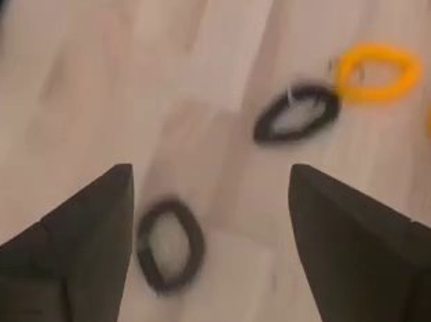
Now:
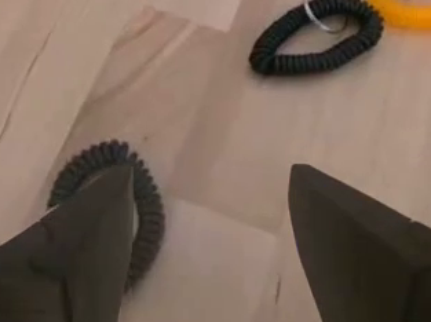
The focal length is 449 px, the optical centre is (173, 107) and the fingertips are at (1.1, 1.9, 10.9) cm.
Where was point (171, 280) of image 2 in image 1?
[207, 286]
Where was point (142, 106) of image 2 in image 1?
[186, 168]
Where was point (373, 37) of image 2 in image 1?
[336, 111]
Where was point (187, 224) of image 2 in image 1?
[219, 245]
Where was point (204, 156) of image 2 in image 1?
[227, 200]
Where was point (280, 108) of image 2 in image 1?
[275, 163]
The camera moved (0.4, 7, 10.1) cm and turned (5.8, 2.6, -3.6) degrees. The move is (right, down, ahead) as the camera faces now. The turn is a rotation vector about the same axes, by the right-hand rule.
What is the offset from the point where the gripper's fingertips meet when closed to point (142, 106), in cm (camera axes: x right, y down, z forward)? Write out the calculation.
Same point in image 1: (186, 168)
Lens distortion: small
With the camera's turn undone = (186, 168) rotated by (-5.8, -2.6, 3.6) degrees = (160, 215)
Disparity in y = 215 - 106 = 109 px
Pixels from centre = 215 - 107 = 108 px
Depth = (focal length * move down - pixels from centre * move ahead) / disparity = (449 * 7 - 108 * 10.1) / 109 = (3143 - 1090.8) / 109 = 2052.2 / 109 = 18.8 cm
Right of the camera = (x - centre x) * depth / focal length = (142 - 173) * 18.8 / 449 = -1.3 cm
Down from the camera = (y - centre y) * depth / focal length = (106 - 107) * 18.8 / 449 = 0.0 cm
Offset = (right, down, depth) - fingertips = (-1.3, 0.0, 18.8) - (1.1, 1.9, 10.9) = (-2.4, -1.9, 7.9) cm
Between the fingers? no
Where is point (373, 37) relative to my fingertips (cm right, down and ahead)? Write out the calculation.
Same point in image 1: (336, 111)
Lens distortion: small
With the camera's turn undone = (336, 111) rotated by (-5.8, -2.6, 3.6) degrees = (312, 166)
Disparity in y = 166 - 37 = 129 px
Pixels from centre = 166 - 107 = 59 px
Depth = (focal length * move down - pixels from centre * move ahead) / disparity = (449 * 7 - 59 * 10.1) / 129 = (3143 - 595.9) / 129 = 2547.1 / 129 = 19.7 cm
Right of the camera = (x - centre x) * depth / focal length = (373 - 173) * 19.7 / 449 = 8.8 cm
Down from the camera = (y - centre y) * depth / focal length = (37 - 107) * 19.7 / 449 = -3.1 cm
Offset = (right, down, depth) - fingertips = (8.8, -3.1, 19.7) - (1.1, 1.9, 10.9) = (7.7, -5.0, 8.8) cm
Between the fingers? no
